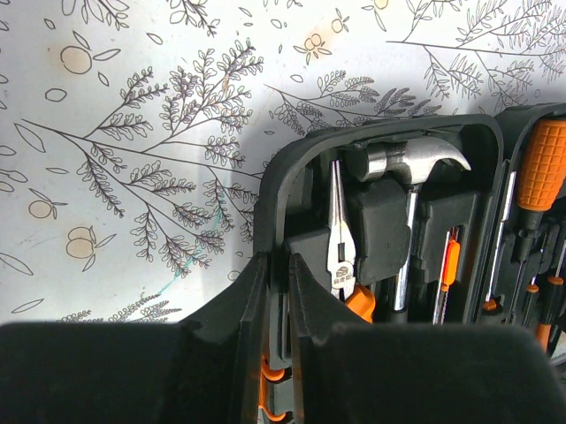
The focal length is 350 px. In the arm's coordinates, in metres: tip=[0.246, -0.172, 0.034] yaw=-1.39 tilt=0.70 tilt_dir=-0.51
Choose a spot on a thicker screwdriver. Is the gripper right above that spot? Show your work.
Thicker screwdriver: at (543, 168)
Where the gripper would land: (276, 259)
Error right in the picture ≈ 0.198 m
Error up in the picture ≈ 0.022 m
Picture right, in the arm's axes = (cos(yaw), sin(yaw)) = (cos(-1.39), sin(-1.39)) = (0.180, -0.984)
Picture up, in the arm's axes = (-sin(yaw), cos(yaw)) = (0.984, 0.180)
Move = error right × picture right + error up × picture up = 0.198 × (0.180, -0.984) + 0.022 × (0.984, 0.180) = (0.057, -0.191) m
New position = tip + move = (0.246, -0.172) + (0.057, -0.191) = (0.303, -0.363) m
Length of the move = √(0.057² + (-0.191)²) = 0.199 m
Lined up (within 0.02 m)? 0.199 ≥ 0.02, so no
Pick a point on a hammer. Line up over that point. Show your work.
Hammer: at (411, 159)
Where the gripper would land: (276, 259)
Error right in the picture ≈ 0.073 m
Error up in the picture ≈ 0.037 m
Picture right, in the arm's axes = (cos(yaw), sin(yaw)) = (cos(-1.39), sin(-1.39)) = (0.180, -0.984)
Picture up, in the arm's axes = (-sin(yaw), cos(yaw)) = (0.984, 0.180)
Move = error right × picture right + error up × picture up = 0.073 × (0.180, -0.984) + 0.037 × (0.984, 0.180) = (0.050, -0.065) m
New position = tip + move = (0.246, -0.172) + (0.050, -0.065) = (0.296, -0.237) m
Length of the move = √(0.050² + (-0.065)²) = 0.082 m
Lined up before the move (within 0.02 m)? 0.082 ≥ 0.02, so no
